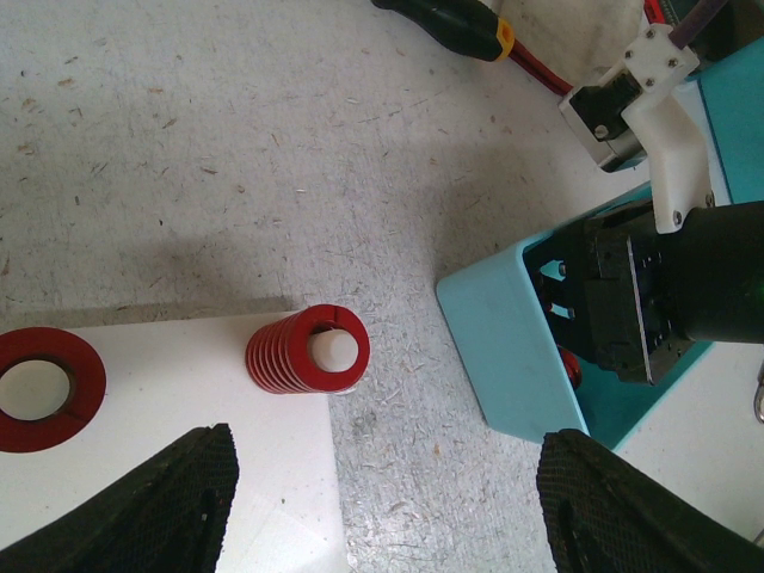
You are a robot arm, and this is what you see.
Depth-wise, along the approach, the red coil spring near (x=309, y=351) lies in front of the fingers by 55mm.
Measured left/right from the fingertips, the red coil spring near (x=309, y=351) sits 27mm left.
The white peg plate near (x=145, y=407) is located 114mm from the end effector's fingertips.
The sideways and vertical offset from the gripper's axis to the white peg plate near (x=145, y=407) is 90mm left and 38mm down.
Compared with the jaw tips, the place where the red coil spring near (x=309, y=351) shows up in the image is higher.
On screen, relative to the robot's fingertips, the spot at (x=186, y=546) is lower.
